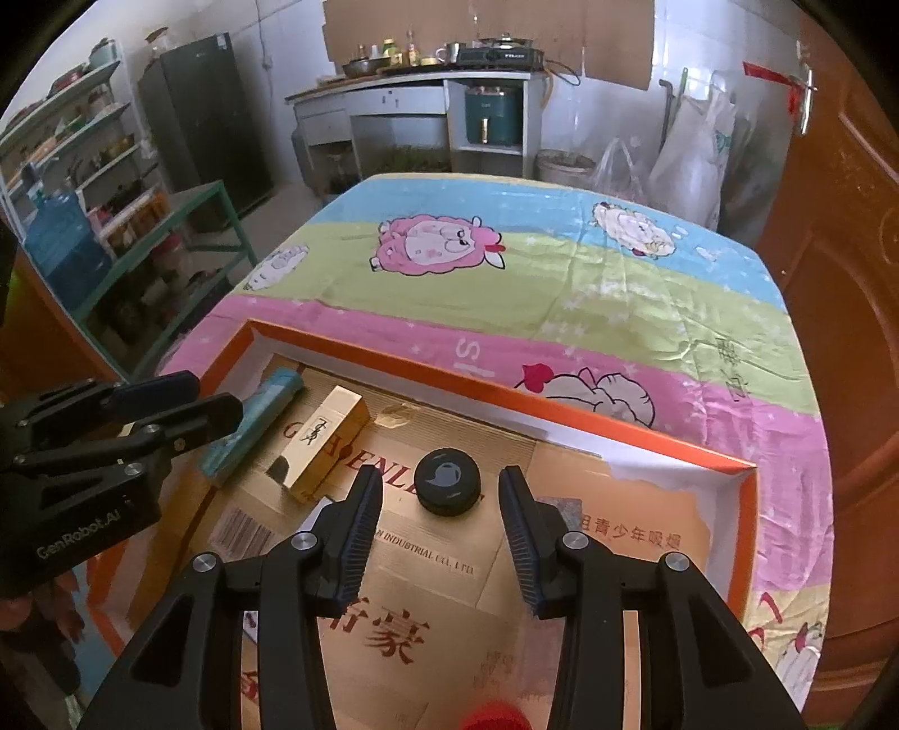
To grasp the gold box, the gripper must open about 2.3 cm.
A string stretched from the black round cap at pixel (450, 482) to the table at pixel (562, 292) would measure 16.0 cm.
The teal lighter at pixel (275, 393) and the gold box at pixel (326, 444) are 5.4 cm apart.
